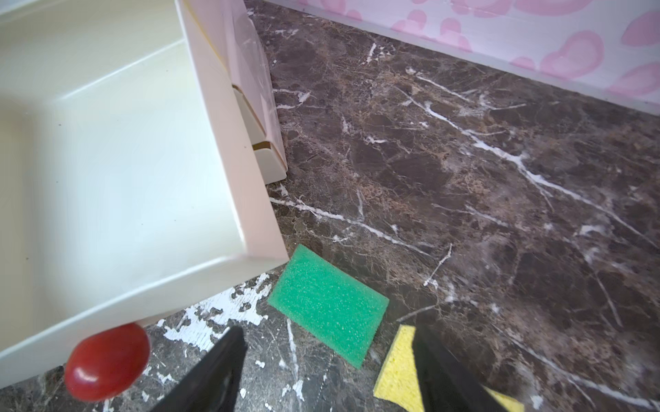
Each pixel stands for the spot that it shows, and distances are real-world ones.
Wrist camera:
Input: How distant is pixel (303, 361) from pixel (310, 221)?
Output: Roughly 14.6 cm
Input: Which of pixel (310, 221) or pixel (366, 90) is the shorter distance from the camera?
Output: Pixel (310, 221)
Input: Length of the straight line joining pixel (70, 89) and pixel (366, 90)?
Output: Roughly 32.6 cm
